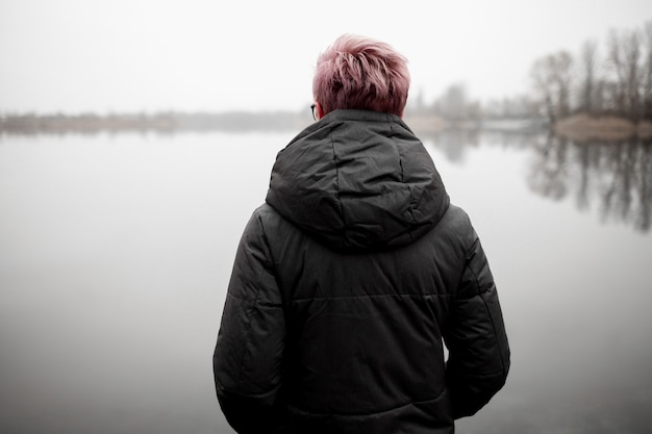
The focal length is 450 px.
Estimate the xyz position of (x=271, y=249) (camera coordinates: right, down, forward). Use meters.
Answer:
(-0.13, 0.08, 1.10)

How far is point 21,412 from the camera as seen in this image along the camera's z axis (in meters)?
4.01

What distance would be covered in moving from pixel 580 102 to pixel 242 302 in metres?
49.5

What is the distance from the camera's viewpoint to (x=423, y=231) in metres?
1.10

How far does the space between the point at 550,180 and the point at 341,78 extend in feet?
83.5

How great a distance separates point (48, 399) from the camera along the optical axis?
4.22 meters

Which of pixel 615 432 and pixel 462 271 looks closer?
pixel 462 271

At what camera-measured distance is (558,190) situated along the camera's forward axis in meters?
20.4

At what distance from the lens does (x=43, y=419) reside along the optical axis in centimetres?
390

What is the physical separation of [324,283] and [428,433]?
521 millimetres

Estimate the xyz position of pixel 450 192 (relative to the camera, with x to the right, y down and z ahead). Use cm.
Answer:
(506, -102, 1844)

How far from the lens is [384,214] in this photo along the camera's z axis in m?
1.03

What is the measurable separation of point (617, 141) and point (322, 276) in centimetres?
5009

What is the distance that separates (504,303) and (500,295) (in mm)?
481

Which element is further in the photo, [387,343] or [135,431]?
[135,431]

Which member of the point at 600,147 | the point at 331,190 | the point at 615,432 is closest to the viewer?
the point at 331,190

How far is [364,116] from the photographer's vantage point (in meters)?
1.07

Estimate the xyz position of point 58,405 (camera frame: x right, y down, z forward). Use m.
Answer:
(-2.41, 1.70, 4.08)

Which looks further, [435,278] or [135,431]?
[135,431]

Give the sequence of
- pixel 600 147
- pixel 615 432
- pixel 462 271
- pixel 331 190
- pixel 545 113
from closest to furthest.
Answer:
pixel 331 190
pixel 462 271
pixel 615 432
pixel 600 147
pixel 545 113

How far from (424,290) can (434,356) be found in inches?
8.3

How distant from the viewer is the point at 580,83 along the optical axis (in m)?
42.2

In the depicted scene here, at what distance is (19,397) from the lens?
432cm
